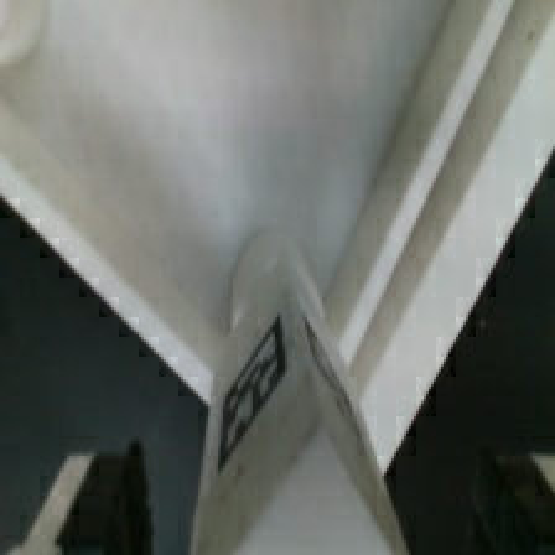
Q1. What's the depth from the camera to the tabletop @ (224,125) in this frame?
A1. about 5.9 inches

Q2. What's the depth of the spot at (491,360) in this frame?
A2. about 7.3 inches

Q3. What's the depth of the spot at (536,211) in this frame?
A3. about 7.0 inches

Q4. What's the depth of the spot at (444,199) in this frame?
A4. about 5.7 inches

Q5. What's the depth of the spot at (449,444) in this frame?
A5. about 7.5 inches

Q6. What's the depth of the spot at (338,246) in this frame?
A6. about 6.4 inches

